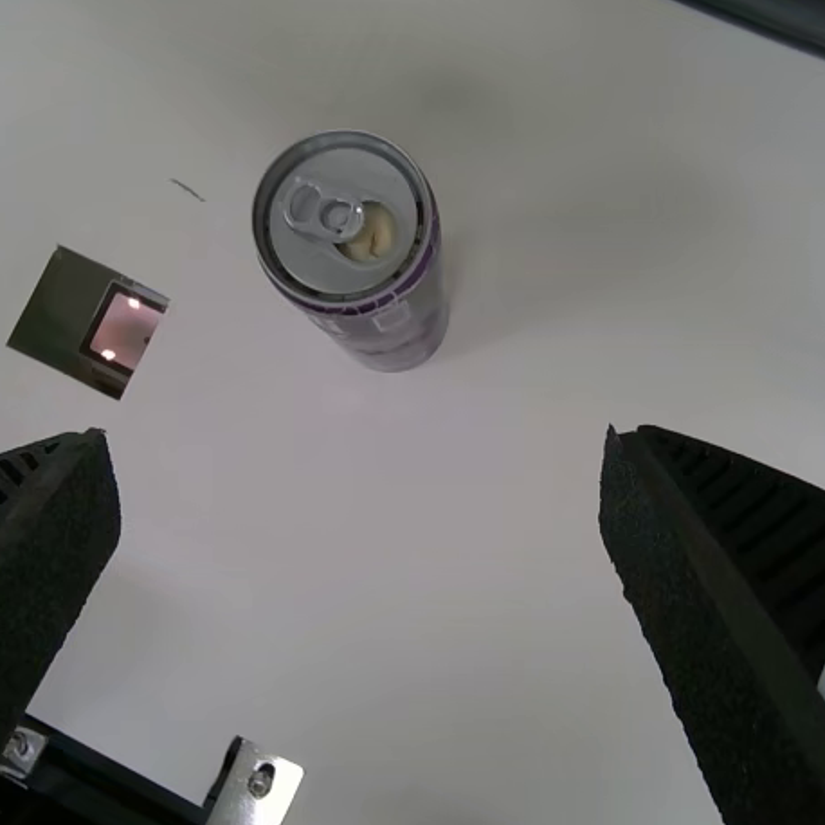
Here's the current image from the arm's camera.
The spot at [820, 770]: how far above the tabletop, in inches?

It's 11.5 inches up.

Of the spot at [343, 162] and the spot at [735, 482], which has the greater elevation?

The spot at [735, 482] is higher.

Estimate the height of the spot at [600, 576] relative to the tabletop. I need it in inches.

It's 0.0 inches up.

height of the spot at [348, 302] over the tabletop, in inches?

It's 5.9 inches up.

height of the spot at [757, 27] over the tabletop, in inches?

It's 0.0 inches up.

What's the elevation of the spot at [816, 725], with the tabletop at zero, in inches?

It's 11.3 inches up.

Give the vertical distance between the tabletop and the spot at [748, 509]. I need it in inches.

It's 10.3 inches up.

